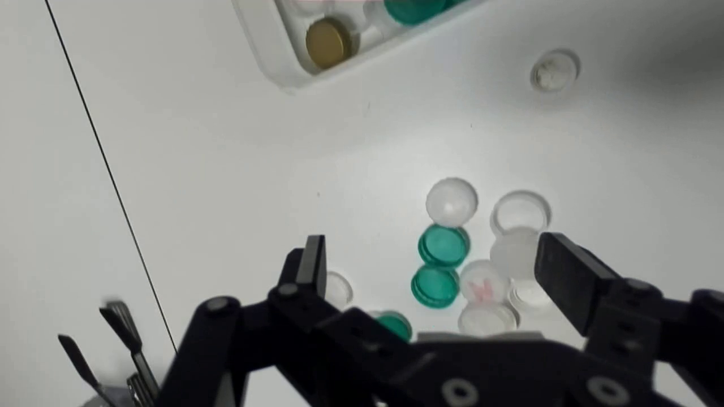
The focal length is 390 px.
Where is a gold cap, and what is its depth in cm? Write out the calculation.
Pixel: (327, 43)
Endpoints: (317, 21), (338, 63)
Apparent size = sqrt((338 - 317)^2 + (63 - 21)^2) = 47 px
True size: about 3.4 cm
Depth = focal length * true size / apparent size = 390 * 3.4 / 47 = 28.2 cm
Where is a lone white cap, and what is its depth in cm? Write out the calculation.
Pixel: (555, 70)
Endpoints: (555, 49), (555, 91)
Apparent size = 91 - 49 = 42 px
True size: about 2.7 cm
Depth = focal length * true size / apparent size = 390 * 2.7 / 42 = 25.1 cm
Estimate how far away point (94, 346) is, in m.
0.640
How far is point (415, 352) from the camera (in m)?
0.083
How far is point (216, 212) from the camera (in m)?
0.429
